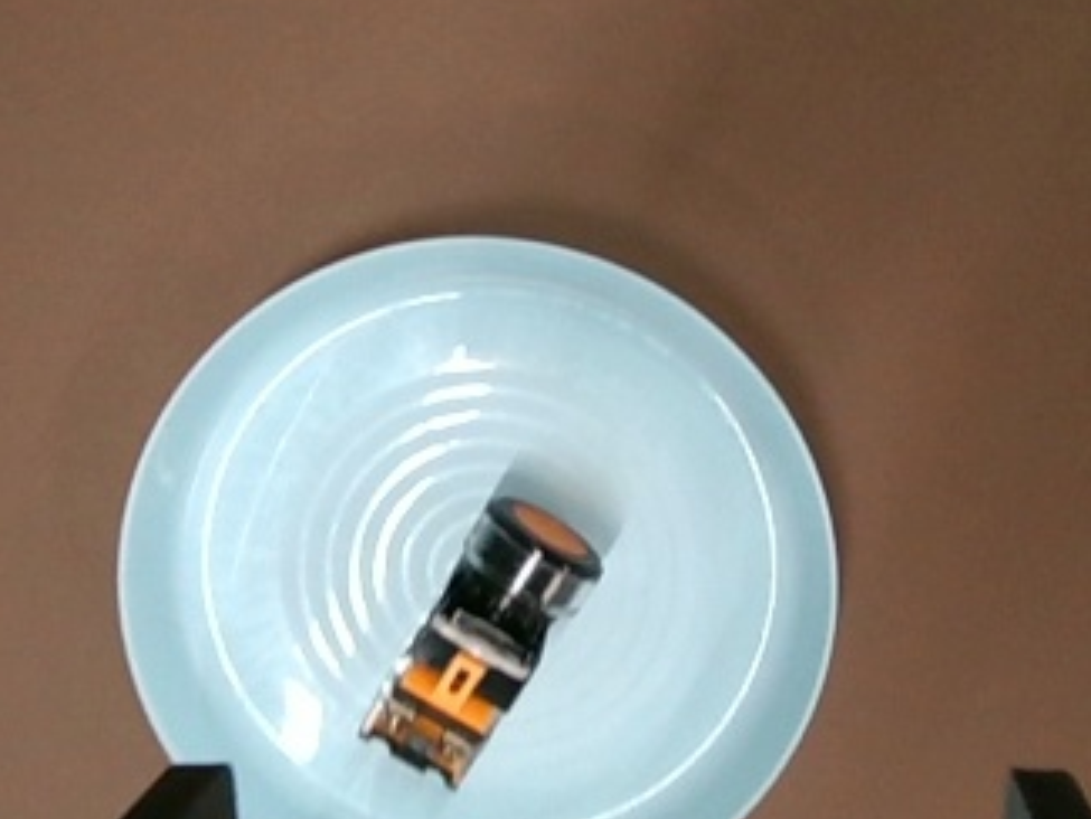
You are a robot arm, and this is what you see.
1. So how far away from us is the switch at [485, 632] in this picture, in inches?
12.6 inches
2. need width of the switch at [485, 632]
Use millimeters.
29 millimeters
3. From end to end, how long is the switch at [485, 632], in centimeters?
6.9 centimeters
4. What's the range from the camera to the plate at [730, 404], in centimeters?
33.9 centimeters
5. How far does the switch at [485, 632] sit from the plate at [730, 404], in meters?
0.084 meters
